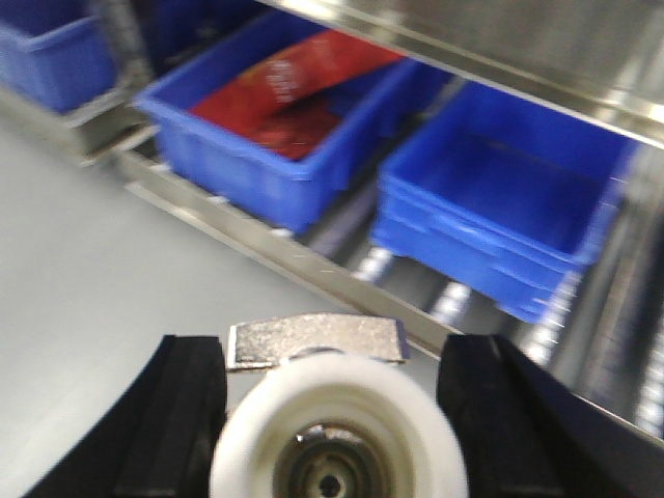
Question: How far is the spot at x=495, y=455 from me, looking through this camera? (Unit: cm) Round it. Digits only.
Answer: 8

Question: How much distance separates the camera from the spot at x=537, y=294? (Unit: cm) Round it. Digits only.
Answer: 80

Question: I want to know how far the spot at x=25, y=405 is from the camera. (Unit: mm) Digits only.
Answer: 954

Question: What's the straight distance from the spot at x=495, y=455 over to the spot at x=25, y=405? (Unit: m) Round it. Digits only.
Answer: 1.09

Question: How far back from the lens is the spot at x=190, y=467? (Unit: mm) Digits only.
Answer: 82

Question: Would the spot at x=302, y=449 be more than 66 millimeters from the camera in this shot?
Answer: yes

